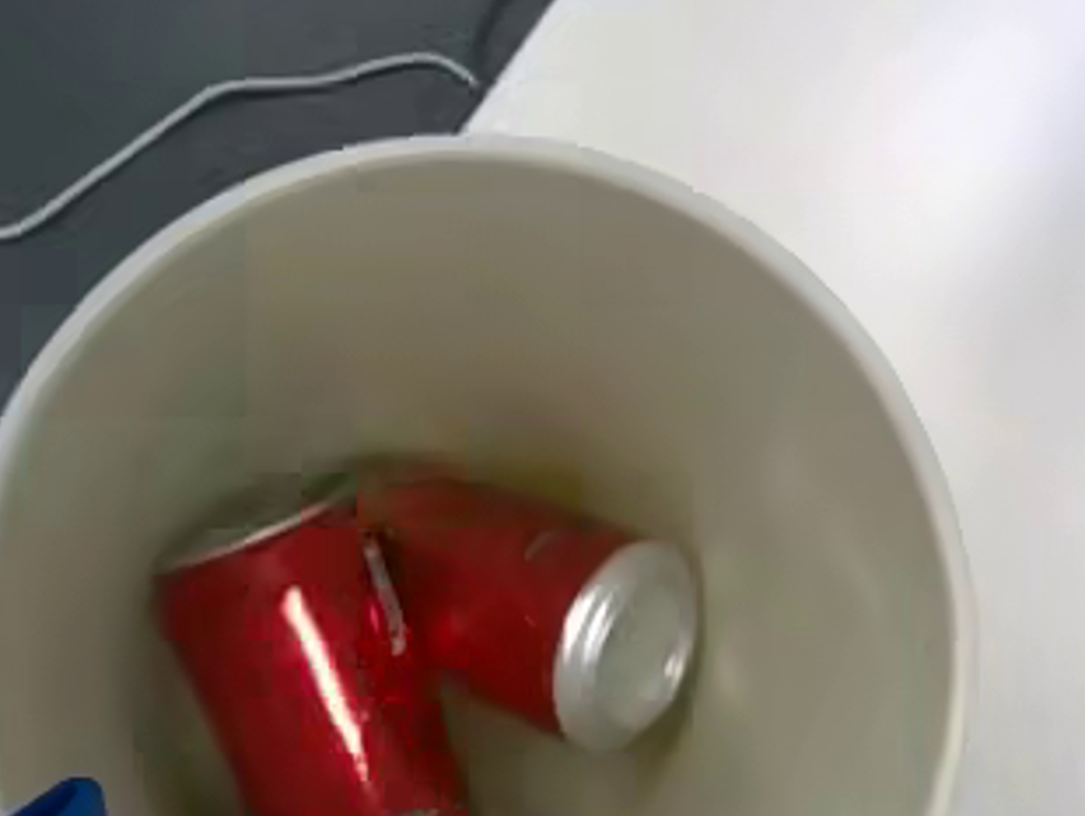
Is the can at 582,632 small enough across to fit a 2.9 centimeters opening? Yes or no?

No.

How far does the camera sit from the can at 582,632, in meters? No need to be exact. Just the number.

0.40

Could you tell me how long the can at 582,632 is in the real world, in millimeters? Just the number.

101

